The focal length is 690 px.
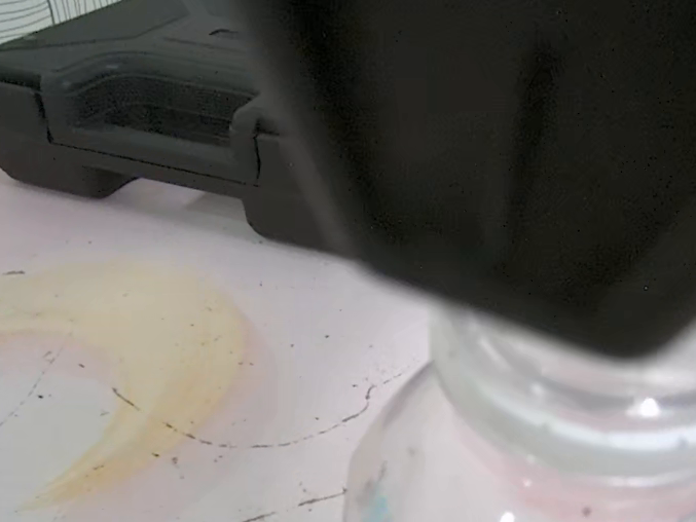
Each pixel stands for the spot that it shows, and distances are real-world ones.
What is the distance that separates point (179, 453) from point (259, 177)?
0.143 metres

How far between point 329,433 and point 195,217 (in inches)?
7.19

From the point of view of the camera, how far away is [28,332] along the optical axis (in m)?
0.348

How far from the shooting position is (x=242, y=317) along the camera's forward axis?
0.344 meters

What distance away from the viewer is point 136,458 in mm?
276

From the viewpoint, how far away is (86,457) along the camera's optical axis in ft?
0.919

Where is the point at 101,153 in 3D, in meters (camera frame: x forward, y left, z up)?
(0.415, 0.121, 0.048)

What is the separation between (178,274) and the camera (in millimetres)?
377

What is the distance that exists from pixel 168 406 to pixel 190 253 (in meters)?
0.111

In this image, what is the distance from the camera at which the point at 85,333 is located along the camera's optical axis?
0.343m

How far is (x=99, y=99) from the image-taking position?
0.424m

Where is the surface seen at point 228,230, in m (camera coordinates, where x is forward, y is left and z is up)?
(0.408, 0.059, 0.012)

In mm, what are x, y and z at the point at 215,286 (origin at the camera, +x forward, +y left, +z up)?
(365, 60, -14)

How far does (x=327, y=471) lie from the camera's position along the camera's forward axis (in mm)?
260

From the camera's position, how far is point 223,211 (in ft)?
1.395
